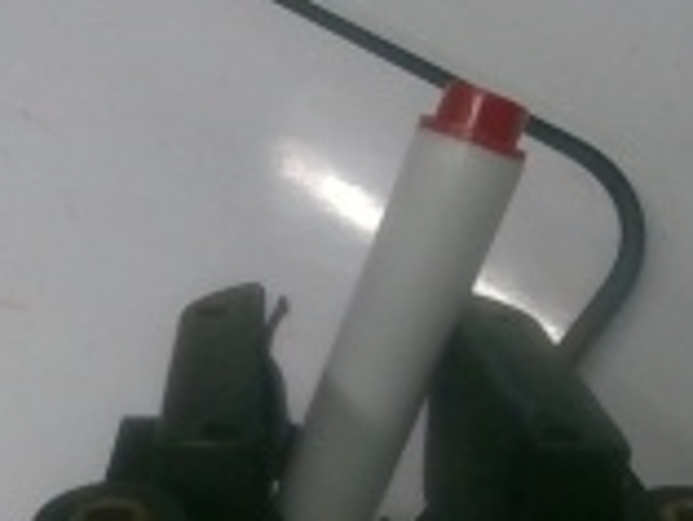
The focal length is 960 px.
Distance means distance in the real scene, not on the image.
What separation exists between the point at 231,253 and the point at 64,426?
38mm

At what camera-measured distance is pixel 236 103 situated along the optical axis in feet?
0.559

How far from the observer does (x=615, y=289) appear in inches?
5.67

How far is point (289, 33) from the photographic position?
0.579ft

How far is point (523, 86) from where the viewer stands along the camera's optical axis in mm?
167

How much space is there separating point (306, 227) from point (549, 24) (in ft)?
0.187

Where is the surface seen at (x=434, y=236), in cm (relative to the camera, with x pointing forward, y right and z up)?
(8.8, 0.8, 0.2)

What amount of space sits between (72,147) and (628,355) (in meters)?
0.101

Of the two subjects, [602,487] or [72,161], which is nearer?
[602,487]

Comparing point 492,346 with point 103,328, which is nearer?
point 492,346

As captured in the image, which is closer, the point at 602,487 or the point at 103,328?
the point at 602,487

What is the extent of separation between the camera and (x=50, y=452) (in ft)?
0.469

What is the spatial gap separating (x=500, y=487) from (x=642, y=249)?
0.258 feet

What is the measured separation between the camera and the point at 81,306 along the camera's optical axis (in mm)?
155

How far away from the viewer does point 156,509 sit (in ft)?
0.222

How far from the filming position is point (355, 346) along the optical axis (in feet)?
0.302

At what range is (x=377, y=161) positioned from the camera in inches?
6.30

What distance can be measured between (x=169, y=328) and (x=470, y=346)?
72 mm

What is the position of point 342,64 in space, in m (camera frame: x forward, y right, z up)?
(0.171, -0.001, 0.034)

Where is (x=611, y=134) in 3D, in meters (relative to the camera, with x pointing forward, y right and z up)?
(0.160, 0.042, 0.020)
